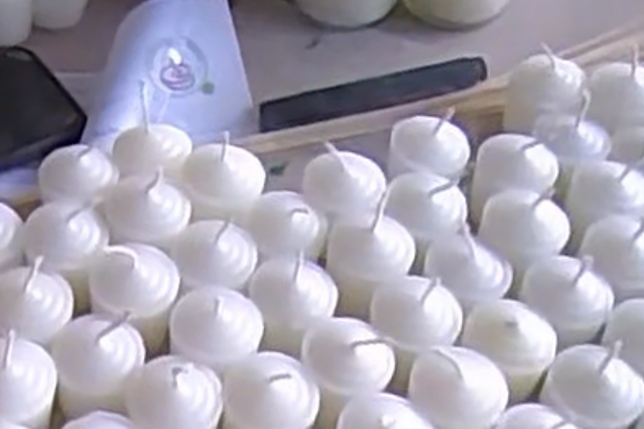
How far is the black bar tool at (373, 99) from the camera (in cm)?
62.3
